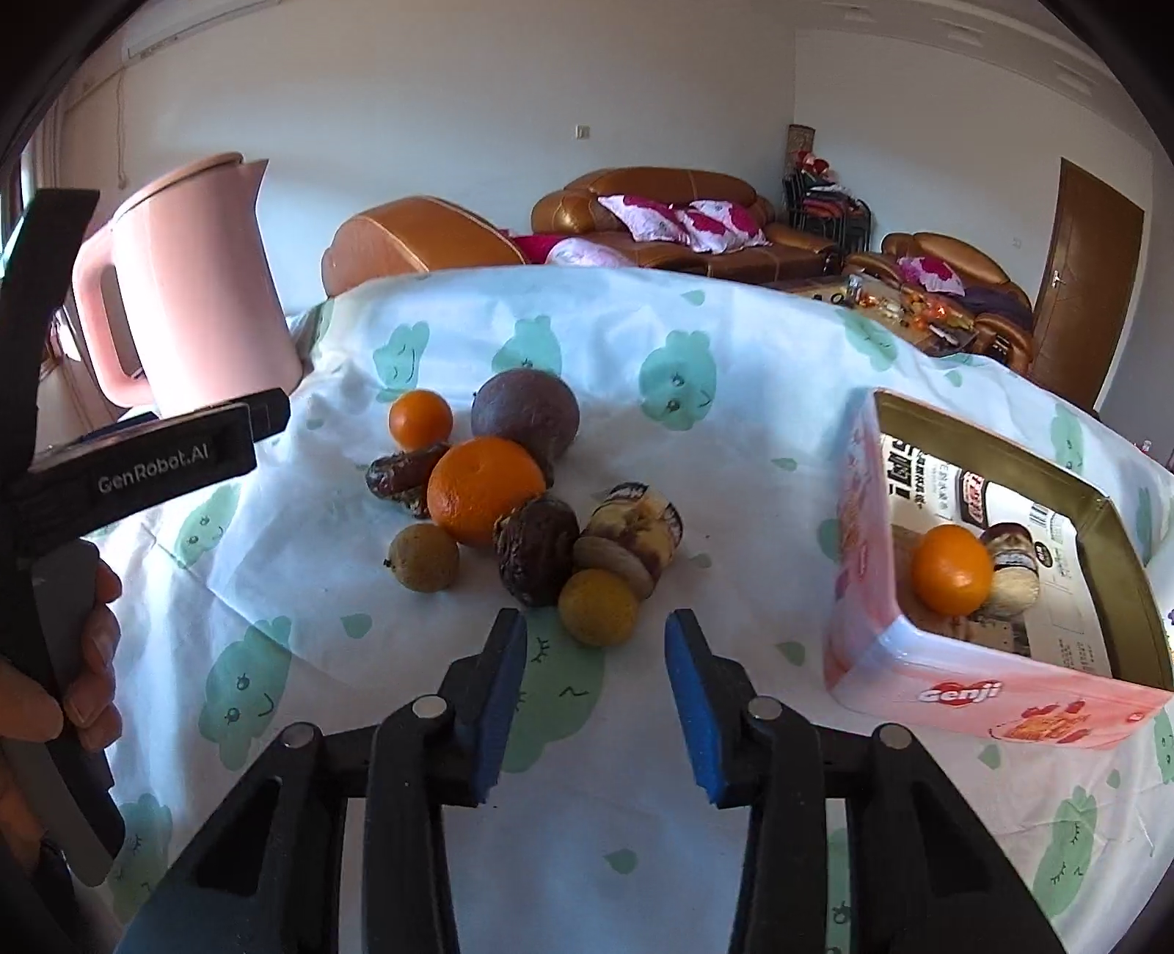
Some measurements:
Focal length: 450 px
Suppose the yellow fruit @ <599, 607> and the orange @ <952, 569> swapped spots. In the image, which side of the yellow fruit @ <599, 607> would the orange @ <952, 569> then be on: right or left?
Answer:
left
If the image were flipped top-to-bottom, would the orange @ <952, 569> lie to the left or right of the yellow fruit @ <599, 607>?
Answer:
right
